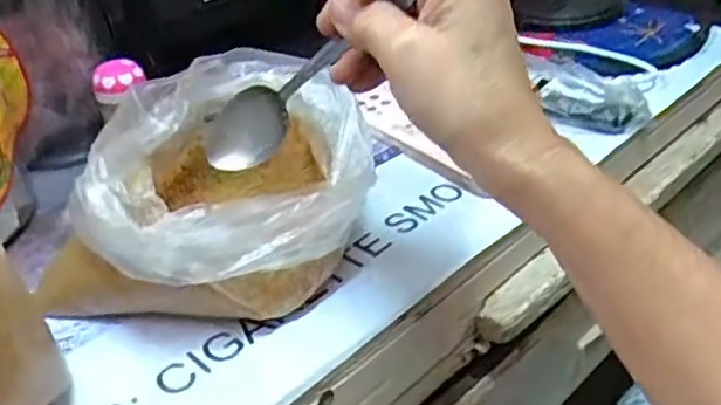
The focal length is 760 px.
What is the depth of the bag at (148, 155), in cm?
42.3
